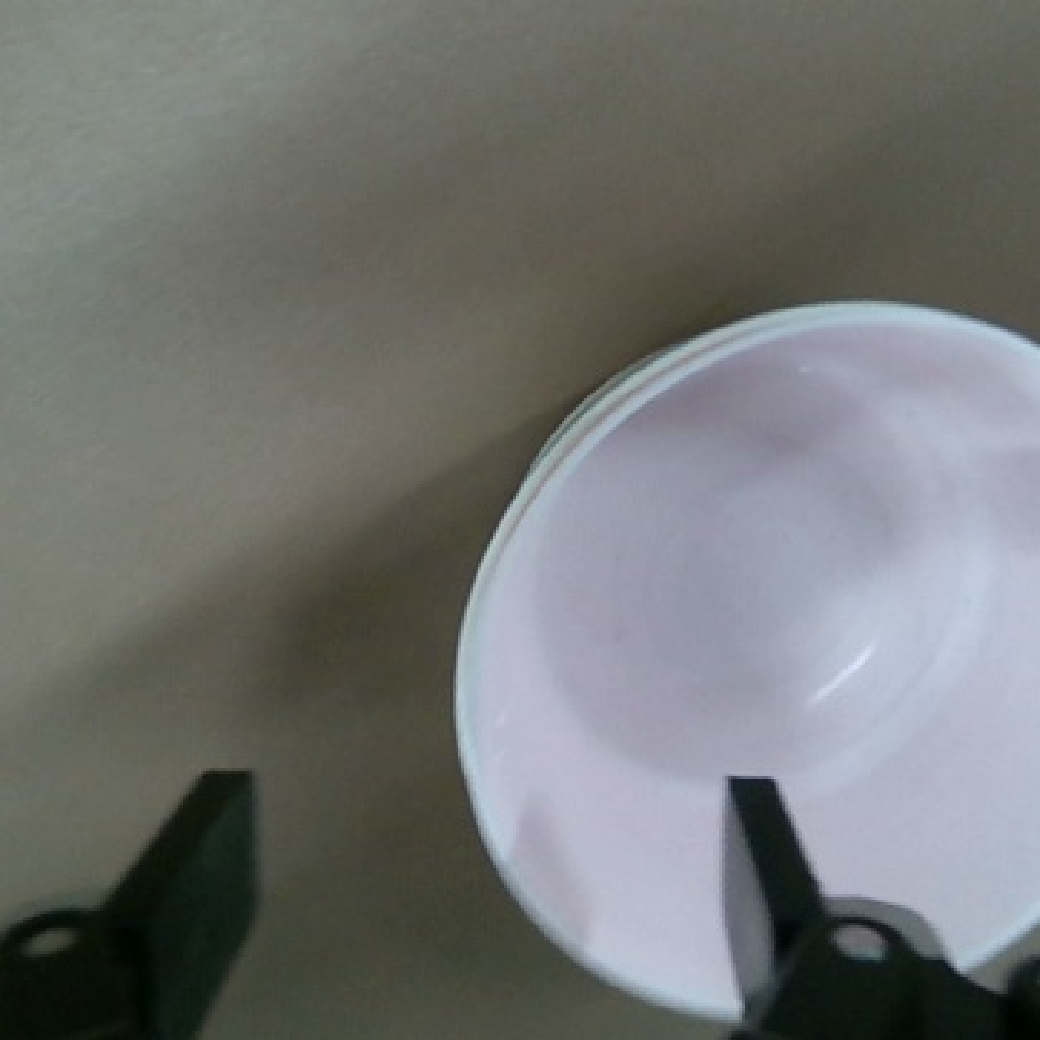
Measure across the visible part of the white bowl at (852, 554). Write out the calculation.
True size: about 11.2 cm
Edges: (755, 320), (874, 898)
Apparent size = sqrt((874 - 755)^2 + (898 - 320)^2) = 590 px
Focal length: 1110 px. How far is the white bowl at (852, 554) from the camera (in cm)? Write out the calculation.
Depth = focal length * true size / apparent size = 1110 * 11.2 / 590 = 21.1 cm
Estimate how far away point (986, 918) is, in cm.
19.5
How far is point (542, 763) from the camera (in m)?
0.207
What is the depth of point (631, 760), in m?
0.219
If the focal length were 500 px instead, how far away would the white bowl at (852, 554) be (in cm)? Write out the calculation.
Depth = focal length * true size / apparent size = 500 * 11.2 / 590 = 9.5 cm
